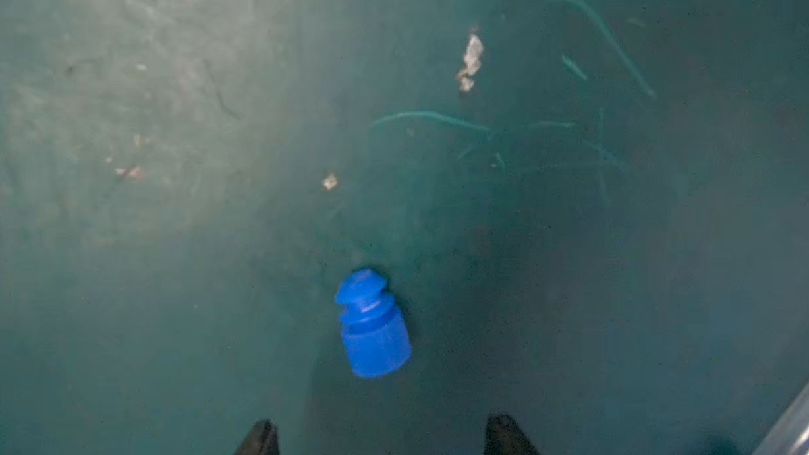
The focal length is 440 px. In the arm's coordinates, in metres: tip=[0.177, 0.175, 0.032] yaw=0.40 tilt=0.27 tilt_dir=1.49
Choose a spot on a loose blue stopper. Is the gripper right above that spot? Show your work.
Loose blue stopper: pixel (373, 327)
Where the gripper would land: (364, 377)
Offset right in the picture ≈ 0.001 m
Offset up in the picture ≈ 0.018 m
Picture right, in the arm's axes = (cos(yaw), sin(yaw)) = (cos(0.40), sin(0.40)) = (0.921, 0.389)
Picture up, in the arm's axes = (-sin(yaw), cos(yaw)) = (-0.389, 0.921)
Move = offset right × picture right + offset up × picture up = 0.001 × (0.921, 0.389) + 0.018 × (-0.389, 0.921) = (-0.006, 0.017) m
Target = tip + move = (0.177, 0.175) + (-0.006, 0.017) = (0.171, 0.192) m
Distance to move = √((-0.006)² + 0.017²) = 0.018 m
Lined up (within 0.02 m)? 0.018 < 0.02, so yes
